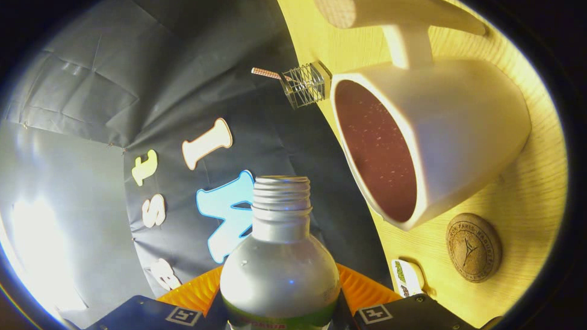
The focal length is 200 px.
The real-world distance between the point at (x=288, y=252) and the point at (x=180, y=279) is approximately 984 millimetres.
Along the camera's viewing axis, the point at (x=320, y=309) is 70 millimetres out.
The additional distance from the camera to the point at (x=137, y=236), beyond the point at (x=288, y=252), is 779 millimetres.
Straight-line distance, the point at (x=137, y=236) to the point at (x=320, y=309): 1320 millimetres.
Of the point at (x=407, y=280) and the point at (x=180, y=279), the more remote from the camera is the point at (x=180, y=279).
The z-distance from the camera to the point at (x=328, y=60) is 321 millimetres.
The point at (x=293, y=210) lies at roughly 86 millimetres from the camera.
